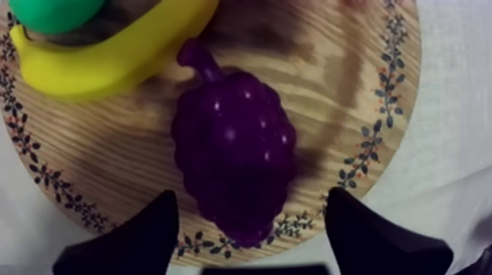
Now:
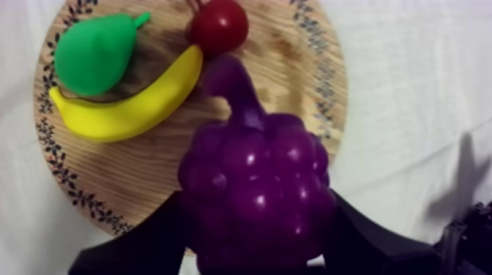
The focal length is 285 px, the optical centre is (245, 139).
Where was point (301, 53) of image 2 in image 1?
[366, 1]
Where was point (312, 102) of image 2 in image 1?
[374, 72]
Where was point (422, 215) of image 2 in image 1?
[468, 234]
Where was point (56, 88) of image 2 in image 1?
[20, 27]
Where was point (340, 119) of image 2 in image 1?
[407, 103]
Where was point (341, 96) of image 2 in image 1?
[412, 71]
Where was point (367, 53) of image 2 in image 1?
[444, 22]
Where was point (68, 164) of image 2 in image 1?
[29, 130]
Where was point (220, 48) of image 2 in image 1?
out of view
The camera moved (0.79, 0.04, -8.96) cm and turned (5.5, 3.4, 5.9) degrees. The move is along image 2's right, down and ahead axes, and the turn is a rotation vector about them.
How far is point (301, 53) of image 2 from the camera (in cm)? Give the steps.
Same point in image 1: (366, 1)
Lens distortion: too large to triangulate
Depth by eye ≈ 26.4 cm
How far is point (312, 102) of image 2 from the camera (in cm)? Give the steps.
Same point in image 1: (374, 72)
Lens distortion: too large to triangulate
Depth by eye ≈ 27.6 cm
